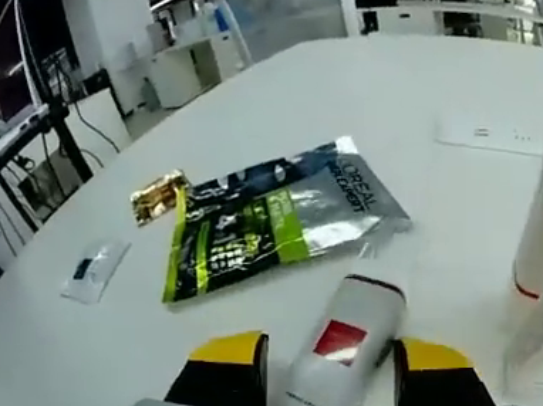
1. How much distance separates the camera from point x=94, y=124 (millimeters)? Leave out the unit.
1601
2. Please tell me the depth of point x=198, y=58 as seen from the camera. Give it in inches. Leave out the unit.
128.2
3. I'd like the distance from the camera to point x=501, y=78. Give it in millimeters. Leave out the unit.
311
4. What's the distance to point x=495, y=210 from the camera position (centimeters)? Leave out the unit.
15.0
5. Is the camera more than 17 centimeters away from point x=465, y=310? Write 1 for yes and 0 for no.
0
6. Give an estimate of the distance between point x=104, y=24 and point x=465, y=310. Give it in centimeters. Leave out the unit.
470.9
